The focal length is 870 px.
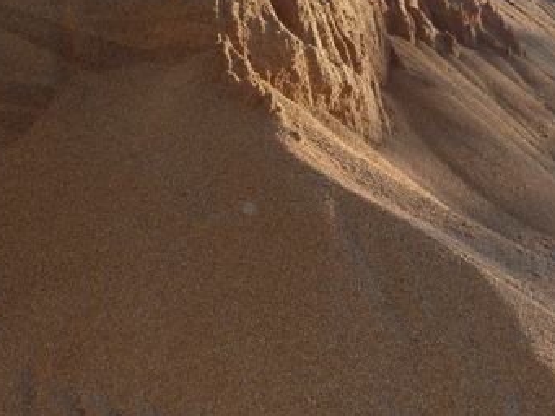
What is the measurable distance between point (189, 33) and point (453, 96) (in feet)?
13.2

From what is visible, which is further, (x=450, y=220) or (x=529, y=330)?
(x=450, y=220)

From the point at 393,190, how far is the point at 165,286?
1.94 m

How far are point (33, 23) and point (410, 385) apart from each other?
11.3 ft

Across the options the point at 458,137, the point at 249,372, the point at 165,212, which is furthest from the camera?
the point at 458,137

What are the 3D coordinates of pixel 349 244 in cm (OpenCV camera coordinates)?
(38, 20, 466)

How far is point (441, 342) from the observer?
4210 mm

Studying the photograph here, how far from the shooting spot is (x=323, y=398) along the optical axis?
3.95 metres

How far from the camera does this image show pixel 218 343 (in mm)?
4205

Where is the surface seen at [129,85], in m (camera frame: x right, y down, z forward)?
(-0.96, -0.80, 5.68)

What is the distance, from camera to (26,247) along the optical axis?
15.9 ft

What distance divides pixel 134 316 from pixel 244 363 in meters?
0.66

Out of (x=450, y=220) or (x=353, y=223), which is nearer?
(x=353, y=223)

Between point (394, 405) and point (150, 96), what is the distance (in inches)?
104

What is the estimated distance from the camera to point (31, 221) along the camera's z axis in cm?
496

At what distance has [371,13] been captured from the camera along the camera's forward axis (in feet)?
29.2

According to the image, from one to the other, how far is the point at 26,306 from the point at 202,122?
1.50 meters

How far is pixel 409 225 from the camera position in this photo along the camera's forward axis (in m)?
4.91

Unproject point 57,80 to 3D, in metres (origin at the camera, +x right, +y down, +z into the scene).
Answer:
(-1.41, -0.83, 5.69)

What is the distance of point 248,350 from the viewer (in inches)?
164

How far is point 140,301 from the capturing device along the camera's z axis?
4467 millimetres

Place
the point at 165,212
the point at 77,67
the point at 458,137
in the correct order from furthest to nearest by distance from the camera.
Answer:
the point at 458,137
the point at 77,67
the point at 165,212

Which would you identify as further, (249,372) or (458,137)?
(458,137)
